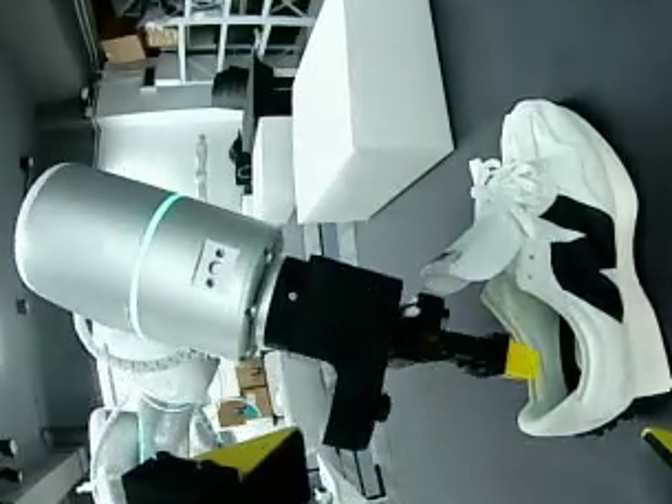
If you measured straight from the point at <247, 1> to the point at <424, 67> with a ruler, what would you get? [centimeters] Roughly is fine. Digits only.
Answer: 420
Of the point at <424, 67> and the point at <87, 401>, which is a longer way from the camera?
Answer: point at <87, 401>
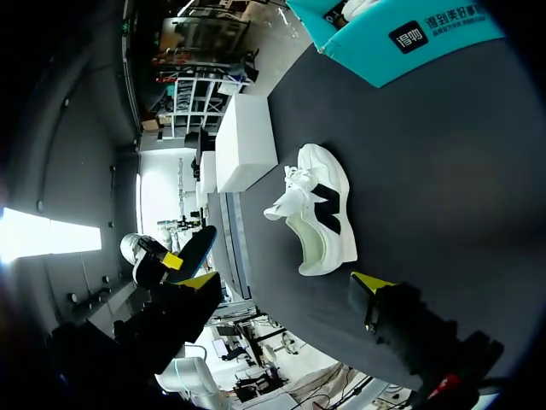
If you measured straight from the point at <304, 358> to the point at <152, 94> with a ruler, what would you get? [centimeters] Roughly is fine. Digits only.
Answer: 508
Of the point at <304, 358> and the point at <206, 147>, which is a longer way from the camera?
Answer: point at <206, 147>
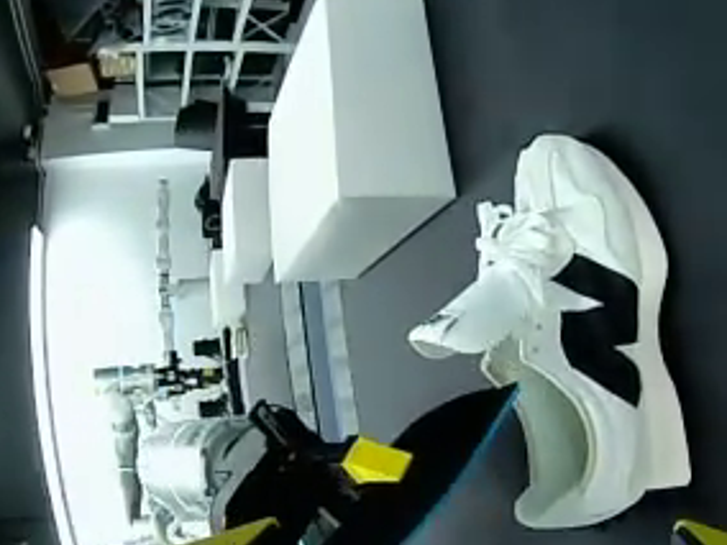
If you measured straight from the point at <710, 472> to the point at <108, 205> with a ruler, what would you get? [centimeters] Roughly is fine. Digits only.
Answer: 524
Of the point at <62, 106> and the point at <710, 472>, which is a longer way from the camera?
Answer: point at <62, 106>
